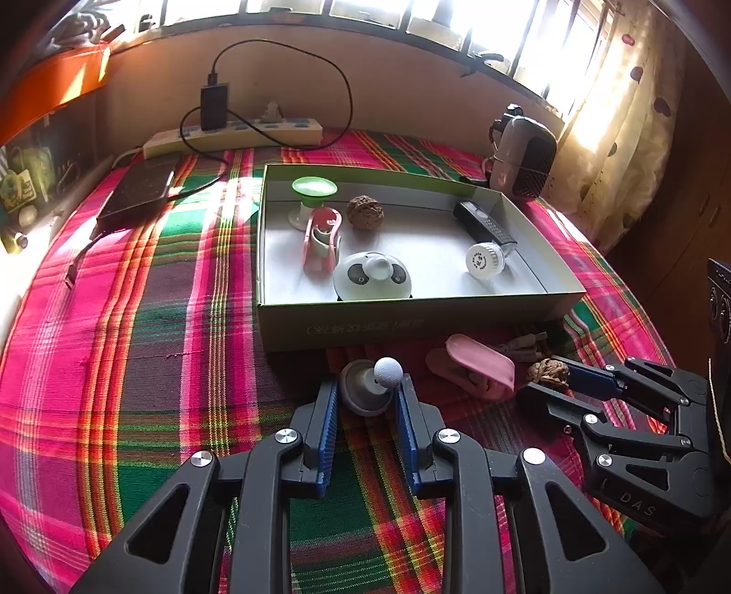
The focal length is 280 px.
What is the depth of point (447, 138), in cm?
49.9
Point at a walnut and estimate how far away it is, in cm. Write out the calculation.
Pixel: (364, 213)
Edges: (347, 207), (383, 220)
Apparent size = sqrt((383 - 347)**2 + (220 - 207)**2) = 38 px
True size ~ 2.9 cm
Depth = focal length * true size / apparent size = 280 * 2.9 / 38 = 21.4 cm
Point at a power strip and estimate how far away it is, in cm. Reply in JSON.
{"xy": [233, 135], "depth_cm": 28.4}
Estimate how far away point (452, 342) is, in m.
0.130
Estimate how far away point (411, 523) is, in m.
0.093
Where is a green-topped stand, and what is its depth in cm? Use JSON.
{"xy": [314, 188], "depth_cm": 18.3}
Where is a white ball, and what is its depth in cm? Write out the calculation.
Pixel: (389, 373)
Edges: (381, 386), (394, 359)
Apparent size = sqrt((394 - 381)**2 + (386 - 359)**2) = 30 px
True size ~ 1.1 cm
Depth = focal length * true size / apparent size = 280 * 1.1 / 30 = 10.3 cm
